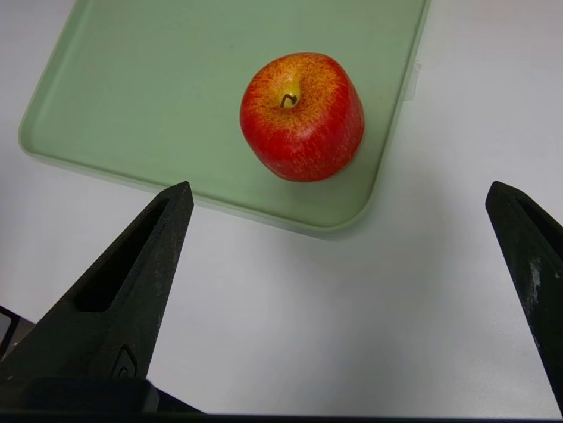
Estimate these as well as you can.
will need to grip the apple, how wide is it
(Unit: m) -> 0.071m
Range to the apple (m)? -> 0.218m
